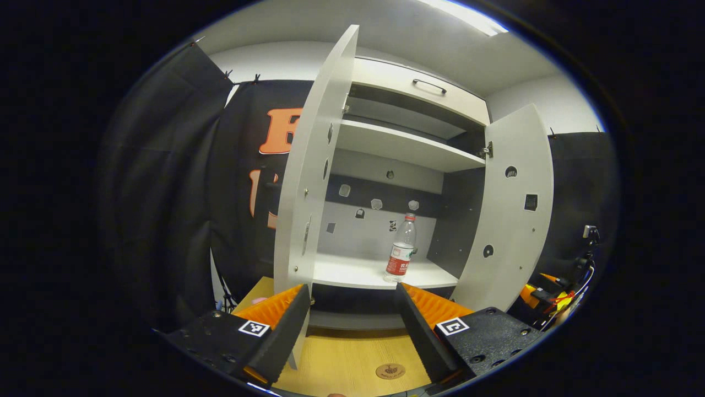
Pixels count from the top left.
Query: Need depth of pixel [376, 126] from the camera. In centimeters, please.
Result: 41.4
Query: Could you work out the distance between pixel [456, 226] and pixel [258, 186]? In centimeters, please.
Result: 94.0
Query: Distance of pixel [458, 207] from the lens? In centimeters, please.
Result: 58.0
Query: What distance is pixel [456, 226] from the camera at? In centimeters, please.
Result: 57.0
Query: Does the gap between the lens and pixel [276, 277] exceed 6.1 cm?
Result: Yes.
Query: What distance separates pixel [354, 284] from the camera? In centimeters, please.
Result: 41.6
